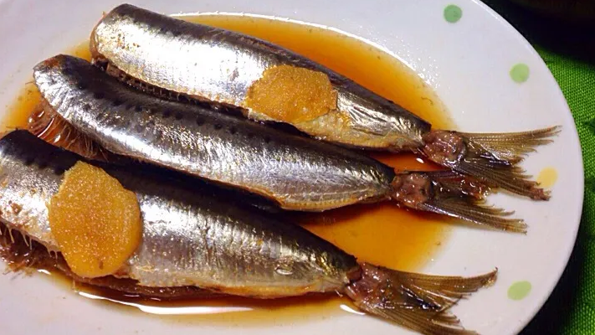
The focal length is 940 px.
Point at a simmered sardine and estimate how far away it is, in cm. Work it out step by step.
Location: (242, 149)
Opposite edges: (41, 92), (523, 226)
Span in the image = √((523 − 41)² + (226 − 92)²) = 500 px
Real span ≈ 15.8 cm
Distance from the camera = focal length × real span ÷ span in the image = 940 × 15.8 ÷ 500 = 29.7 cm
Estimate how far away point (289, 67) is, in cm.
31.5
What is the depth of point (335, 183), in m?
0.291
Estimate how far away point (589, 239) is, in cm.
28.5
